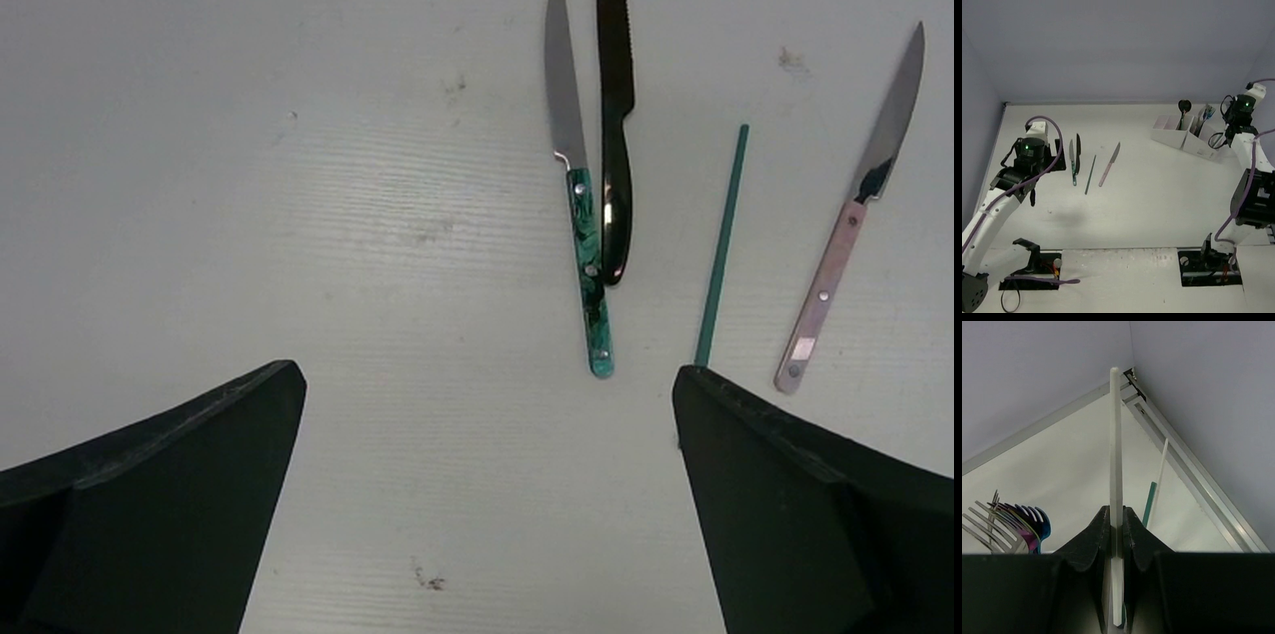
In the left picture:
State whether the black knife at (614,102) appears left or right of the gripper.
Right.
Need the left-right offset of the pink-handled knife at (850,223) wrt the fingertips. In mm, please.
Right by 196 mm.
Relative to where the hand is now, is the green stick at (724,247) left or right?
Right.
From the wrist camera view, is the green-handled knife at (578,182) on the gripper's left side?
No.
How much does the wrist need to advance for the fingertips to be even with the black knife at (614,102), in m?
0.233 m.
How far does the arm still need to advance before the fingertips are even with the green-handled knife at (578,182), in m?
0.192 m.
